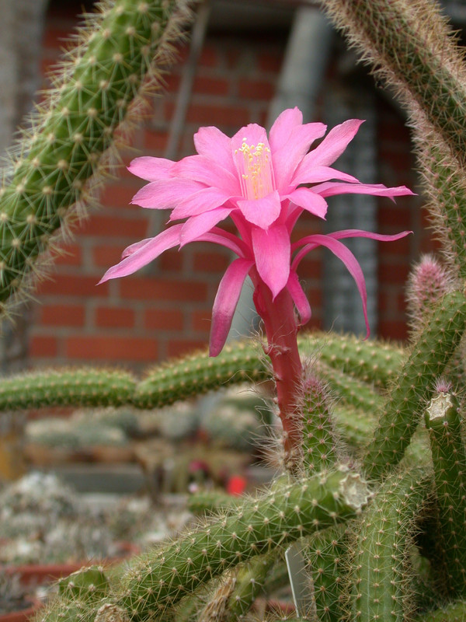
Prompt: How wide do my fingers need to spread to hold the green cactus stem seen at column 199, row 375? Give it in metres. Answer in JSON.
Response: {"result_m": 0.015}

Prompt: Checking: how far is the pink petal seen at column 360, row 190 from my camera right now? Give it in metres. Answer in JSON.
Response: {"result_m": 0.292}

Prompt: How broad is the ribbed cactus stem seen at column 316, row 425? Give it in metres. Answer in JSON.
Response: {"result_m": 0.010}

